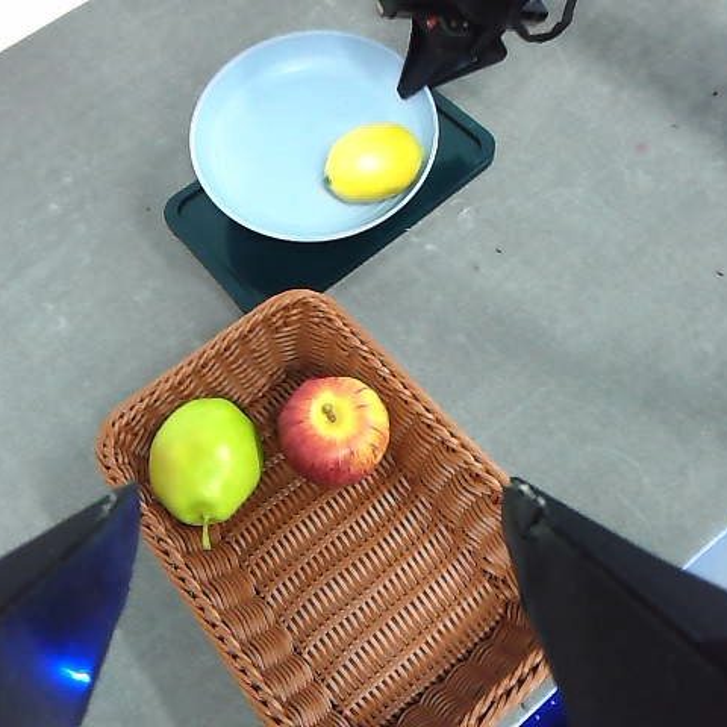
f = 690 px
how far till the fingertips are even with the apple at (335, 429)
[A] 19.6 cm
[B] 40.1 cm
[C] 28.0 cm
[C] 28.0 cm
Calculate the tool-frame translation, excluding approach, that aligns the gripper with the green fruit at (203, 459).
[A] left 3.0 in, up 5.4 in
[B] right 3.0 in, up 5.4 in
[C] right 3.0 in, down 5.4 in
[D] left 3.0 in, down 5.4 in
[D] left 3.0 in, down 5.4 in
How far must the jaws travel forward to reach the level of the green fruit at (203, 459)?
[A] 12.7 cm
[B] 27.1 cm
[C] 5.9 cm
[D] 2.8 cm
[B] 27.1 cm
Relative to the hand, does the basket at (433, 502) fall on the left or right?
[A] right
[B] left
[A] right
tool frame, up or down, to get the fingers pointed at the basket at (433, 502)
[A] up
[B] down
[B] down
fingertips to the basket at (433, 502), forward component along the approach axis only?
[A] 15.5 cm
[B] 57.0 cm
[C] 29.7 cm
[C] 29.7 cm
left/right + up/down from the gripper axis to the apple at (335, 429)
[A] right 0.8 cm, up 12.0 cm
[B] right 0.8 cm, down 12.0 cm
[B] right 0.8 cm, down 12.0 cm
